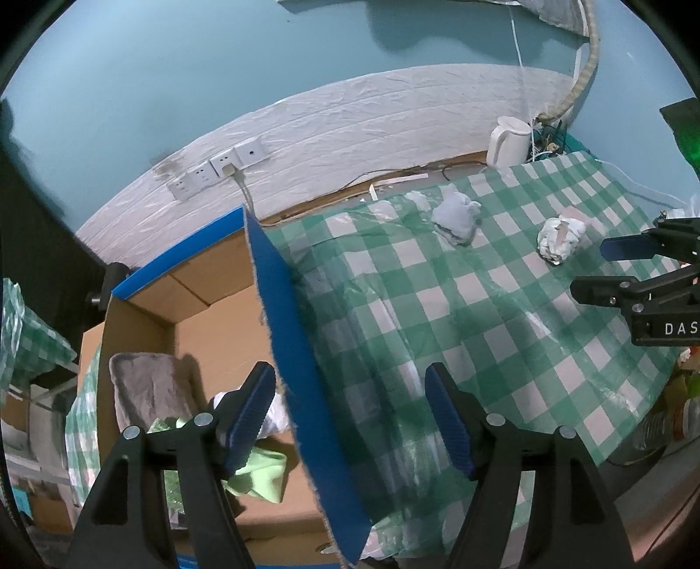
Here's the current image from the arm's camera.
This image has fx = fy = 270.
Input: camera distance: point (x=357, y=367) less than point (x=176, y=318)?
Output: Yep.
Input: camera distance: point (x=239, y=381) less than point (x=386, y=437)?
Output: Nope.
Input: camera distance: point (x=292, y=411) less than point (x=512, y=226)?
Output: Yep.
